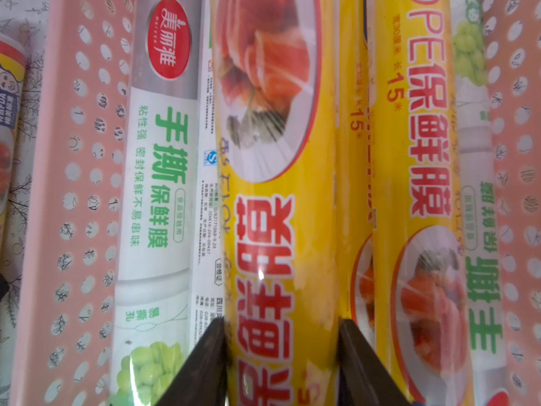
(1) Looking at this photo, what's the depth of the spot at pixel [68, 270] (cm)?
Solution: Seen from the camera, the spot at pixel [68, 270] lies at a depth of 13.6 cm.
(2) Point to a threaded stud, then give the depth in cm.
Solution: I can't find the threaded stud in this picture.
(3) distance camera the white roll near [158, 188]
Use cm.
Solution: From the lens, the white roll near [158, 188] is about 15.3 cm away.
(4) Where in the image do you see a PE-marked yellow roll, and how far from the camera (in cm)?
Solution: [423, 149], 11.0 cm
